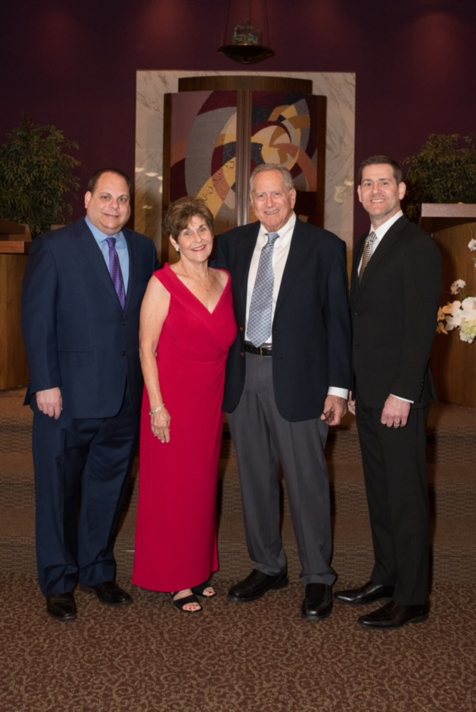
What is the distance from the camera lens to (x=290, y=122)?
7816 mm

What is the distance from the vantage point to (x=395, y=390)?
9.26ft

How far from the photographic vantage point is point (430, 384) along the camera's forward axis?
2951 millimetres

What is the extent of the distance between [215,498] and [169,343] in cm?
68

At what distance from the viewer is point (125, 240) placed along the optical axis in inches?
124

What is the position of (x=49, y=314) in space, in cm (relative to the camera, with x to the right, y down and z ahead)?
(-70, -15, 294)

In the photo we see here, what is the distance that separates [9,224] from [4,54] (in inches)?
165

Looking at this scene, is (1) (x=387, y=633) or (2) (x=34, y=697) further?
(1) (x=387, y=633)

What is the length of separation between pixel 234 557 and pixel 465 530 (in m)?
1.12

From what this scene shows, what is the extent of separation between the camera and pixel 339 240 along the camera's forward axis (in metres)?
3.08

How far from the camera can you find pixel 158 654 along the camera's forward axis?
2.75 m

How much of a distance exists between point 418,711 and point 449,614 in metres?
0.77

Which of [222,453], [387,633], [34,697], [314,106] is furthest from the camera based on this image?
[314,106]

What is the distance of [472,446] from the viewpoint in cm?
430

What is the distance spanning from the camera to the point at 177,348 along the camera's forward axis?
9.96ft

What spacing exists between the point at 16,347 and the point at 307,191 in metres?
3.76

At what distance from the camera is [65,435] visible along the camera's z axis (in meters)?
3.05

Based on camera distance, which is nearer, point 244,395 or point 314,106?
point 244,395

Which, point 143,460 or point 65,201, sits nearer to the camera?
point 143,460

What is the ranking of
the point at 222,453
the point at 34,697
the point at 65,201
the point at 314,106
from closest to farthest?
the point at 34,697, the point at 222,453, the point at 65,201, the point at 314,106

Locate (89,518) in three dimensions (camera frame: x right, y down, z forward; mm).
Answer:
(-605, 664, 3207)

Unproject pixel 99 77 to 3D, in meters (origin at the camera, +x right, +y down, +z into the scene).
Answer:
(-1.56, -3.14, 8.85)

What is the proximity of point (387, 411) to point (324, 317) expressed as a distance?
470mm
